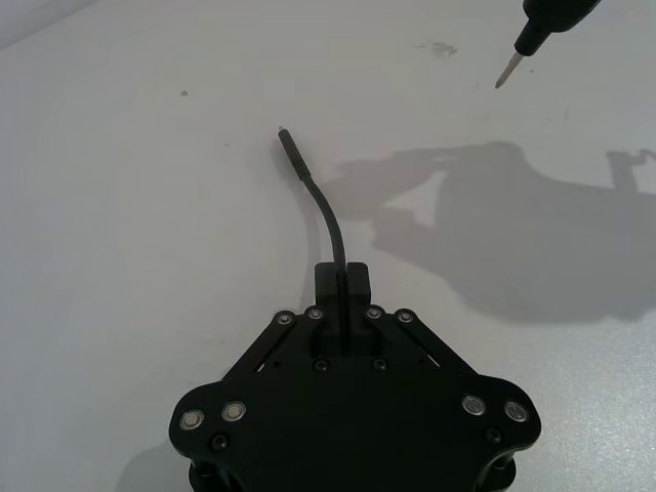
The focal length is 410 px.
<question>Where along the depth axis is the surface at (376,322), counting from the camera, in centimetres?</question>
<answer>Approximately 14.0 centimetres.</answer>
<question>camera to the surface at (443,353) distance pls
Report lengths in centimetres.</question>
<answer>Roughly 12.6 centimetres.</answer>
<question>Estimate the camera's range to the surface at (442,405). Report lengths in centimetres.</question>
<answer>9.4 centimetres.</answer>
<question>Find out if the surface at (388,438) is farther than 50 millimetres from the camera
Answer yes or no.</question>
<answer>yes</answer>
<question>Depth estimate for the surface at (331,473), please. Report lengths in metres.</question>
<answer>The depth is 0.082 metres.</answer>
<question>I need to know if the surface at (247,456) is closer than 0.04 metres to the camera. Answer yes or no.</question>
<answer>no</answer>
